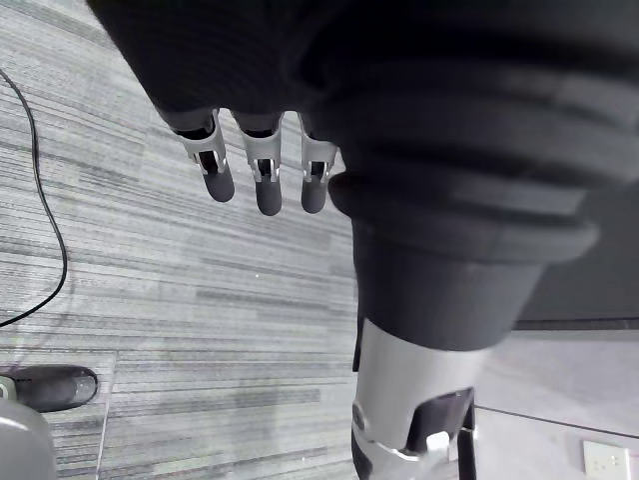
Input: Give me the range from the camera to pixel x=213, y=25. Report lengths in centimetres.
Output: 5.6 cm.
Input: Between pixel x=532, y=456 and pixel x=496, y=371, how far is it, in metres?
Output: The distance is about 0.243 m.
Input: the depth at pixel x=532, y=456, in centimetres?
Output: About 89.1 cm.
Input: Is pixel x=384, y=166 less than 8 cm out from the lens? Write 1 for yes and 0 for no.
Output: 1
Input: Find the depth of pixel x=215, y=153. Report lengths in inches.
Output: That's 5.6 in.
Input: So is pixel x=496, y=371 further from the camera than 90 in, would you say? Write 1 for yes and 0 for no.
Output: 0
